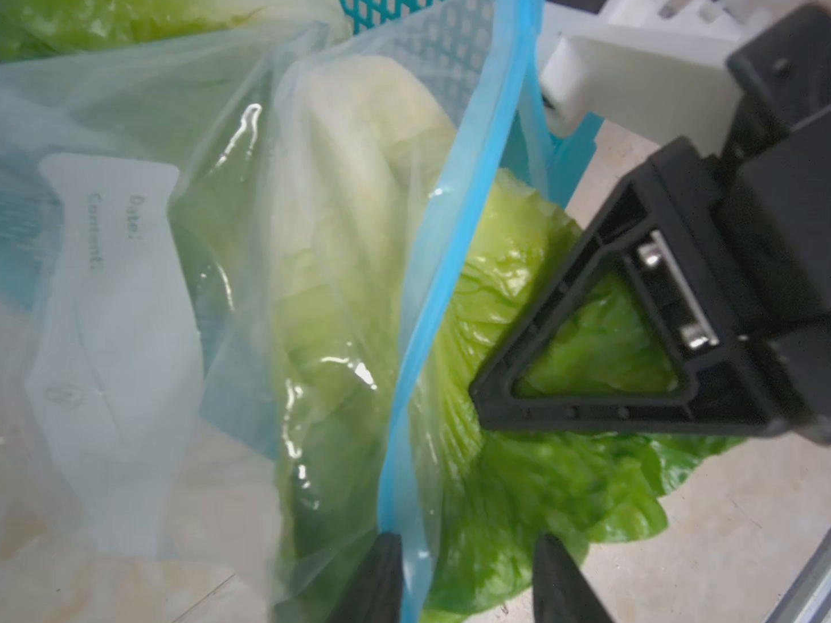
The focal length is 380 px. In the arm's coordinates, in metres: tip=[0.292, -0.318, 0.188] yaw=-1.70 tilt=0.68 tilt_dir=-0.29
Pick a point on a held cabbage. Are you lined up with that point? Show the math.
Held cabbage: pixel (512, 478)
Going straight down, the gripper lands at: (449, 525)
Offset right in the image ≈ 0.017 m
Offset up in the image ≈ 0.013 m
Image right, in the arm's axes = (cos(yaw), sin(yaw)) = (cos(-1.70), sin(-1.70)) = (-0.129, -0.992)
Image up, in the arm's axes = (-sin(yaw), cos(yaw)) = (0.992, -0.129)
Move = offset right * image right + offset up * image up = 0.017 * (-0.129, -0.992) + 0.013 * (0.992, -0.129) = (0.011, -0.019) m
New position = tip + move = (0.292, -0.318) + (0.011, -0.019) = (0.303, -0.337) m
Length of the move = sqrt(0.011^2 + (-0.019)^2) = 0.022 m
Lined up (within 0.02 m)? 0.022 >= 0.02, so no
